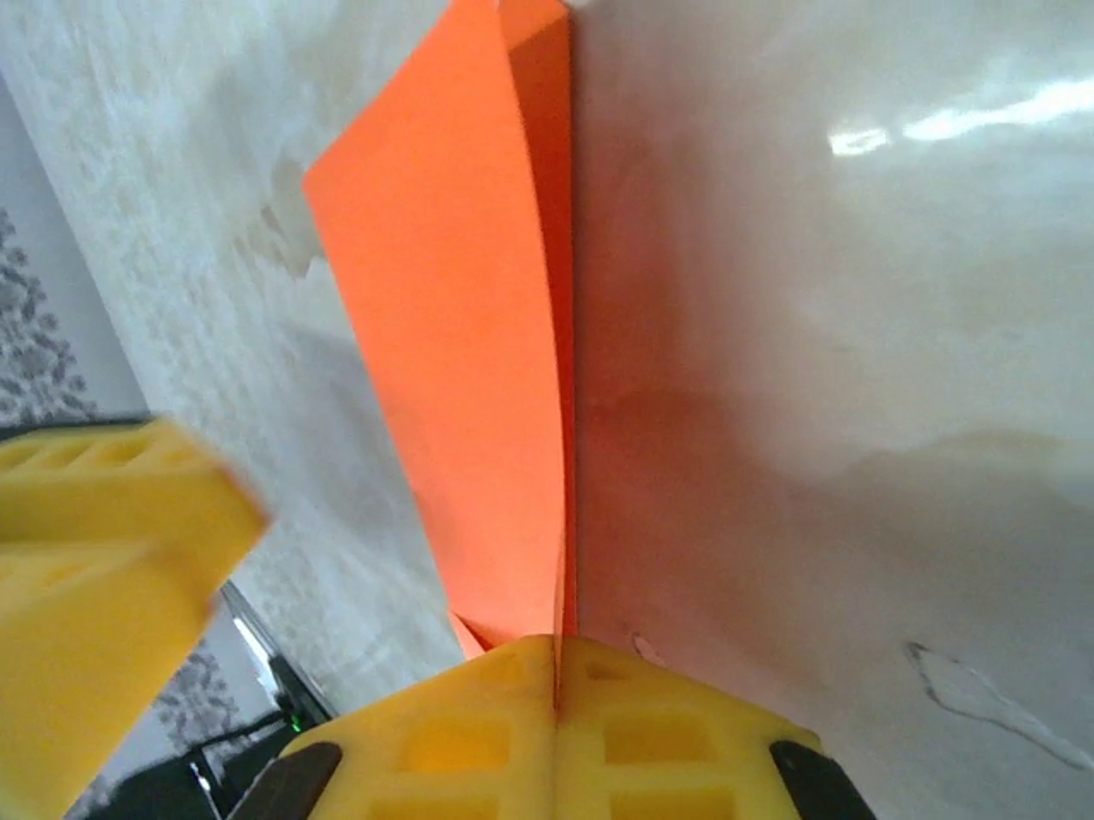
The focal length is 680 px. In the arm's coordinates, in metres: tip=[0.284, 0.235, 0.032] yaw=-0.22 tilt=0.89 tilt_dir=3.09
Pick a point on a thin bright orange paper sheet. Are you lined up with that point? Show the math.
Thin bright orange paper sheet: pixel (438, 197)
Spot straight below the gripper: (659, 594)
Error right in the picture ~ -0.048 m
Error up in the picture ~ 0.052 m
Picture right, in the arm's axes = (cos(yaw), sin(yaw)) = (cos(-0.22), sin(-0.22)) = (0.976, -0.218)
Picture up, in the arm's axes = (-sin(yaw), cos(yaw)) = (0.218, 0.976)
Move = error right * picture right + error up * picture up = -0.048 * (0.976, -0.218) + 0.052 * (0.218, 0.976) = (-0.036, 0.061) m
Target = tip + move = (0.284, 0.235) + (-0.036, 0.061) = (0.248, 0.296) m
Length of the move = sqrt((-0.036)**2 + 0.061**2) = 0.071 m
Lined up (within 0.02 m)? 0.071 >= 0.02, so no
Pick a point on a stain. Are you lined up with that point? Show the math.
Stain: pixel (963, 691)
Spot straight below the gripper: (659, 594)
Error right in the picture ~ 0.040 m
Error up in the picture ~ 0.018 m (as if seen from straight overhead; perspective puts the point's pixel below the landing spot)
Picture right, in the arm's axes = (cos(yaw), sin(yaw)) = (cos(-0.22), sin(-0.22)) = (0.976, -0.218)
Picture up, in the arm's axes = (-sin(yaw), cos(yaw)) = (0.218, 0.976)
Move = error right * picture right + error up * picture up = 0.040 * (0.976, -0.218) + 0.018 * (0.218, 0.976) = (0.043, 0.009) m
Target = tip + move = (0.284, 0.235) + (0.043, 0.009) = (0.327, 0.244) m
Length of the move = sqrt(0.043**2 + 0.009**2) = 0.044 m
Lined up (within 0.02 m)? 0.044 >= 0.02, so no
